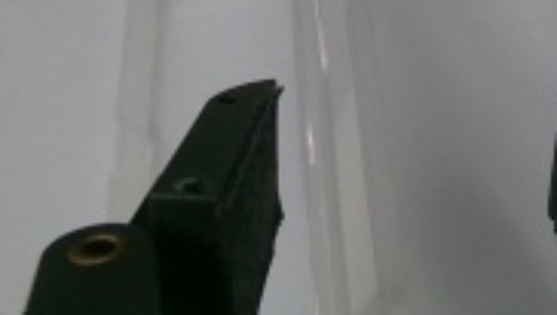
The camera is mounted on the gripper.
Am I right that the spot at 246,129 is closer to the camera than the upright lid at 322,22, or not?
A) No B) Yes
B)
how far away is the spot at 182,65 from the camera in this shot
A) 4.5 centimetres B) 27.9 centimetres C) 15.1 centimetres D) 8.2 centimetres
B)
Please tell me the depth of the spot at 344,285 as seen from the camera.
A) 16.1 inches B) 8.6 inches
B)
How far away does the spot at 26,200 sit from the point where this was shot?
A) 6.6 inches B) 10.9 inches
B)
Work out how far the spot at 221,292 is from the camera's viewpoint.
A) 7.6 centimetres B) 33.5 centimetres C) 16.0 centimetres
A)
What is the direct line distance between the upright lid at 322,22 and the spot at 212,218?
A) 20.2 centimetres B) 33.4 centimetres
A)
